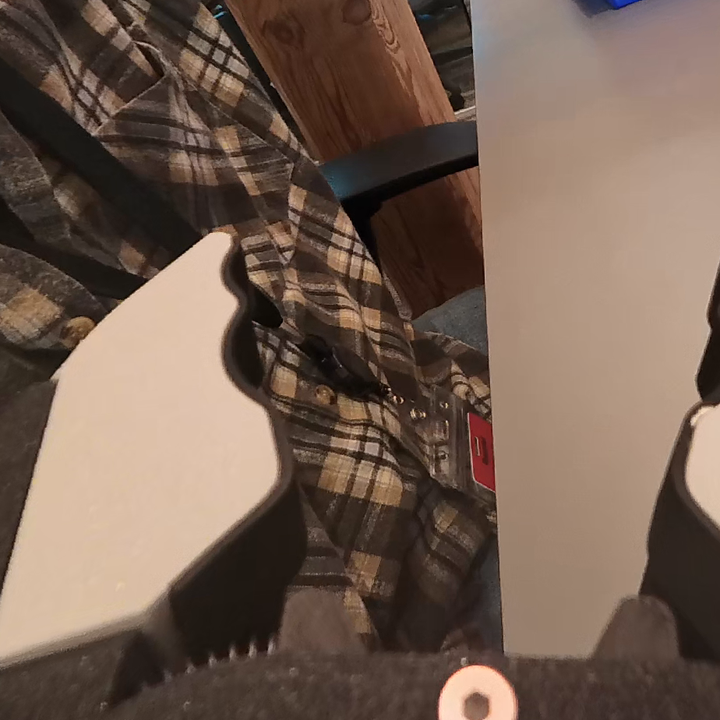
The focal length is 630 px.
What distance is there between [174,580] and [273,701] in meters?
0.02

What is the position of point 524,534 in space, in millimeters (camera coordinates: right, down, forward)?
(55, 54, 202)

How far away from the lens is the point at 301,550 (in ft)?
0.28

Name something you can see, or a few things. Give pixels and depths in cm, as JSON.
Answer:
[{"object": "wooden post", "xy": [333, 30], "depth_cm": 74.9}]

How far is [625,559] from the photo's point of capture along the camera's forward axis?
7.10 inches

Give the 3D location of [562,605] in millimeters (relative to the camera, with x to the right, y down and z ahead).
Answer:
(61, 69, 182)

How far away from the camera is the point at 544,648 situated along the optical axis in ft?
0.58

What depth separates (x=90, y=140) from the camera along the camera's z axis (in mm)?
273

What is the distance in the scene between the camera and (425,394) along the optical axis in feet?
1.24

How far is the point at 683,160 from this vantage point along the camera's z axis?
0.28 meters

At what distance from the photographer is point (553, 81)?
41.5 centimetres

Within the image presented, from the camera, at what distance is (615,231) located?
27.5 centimetres
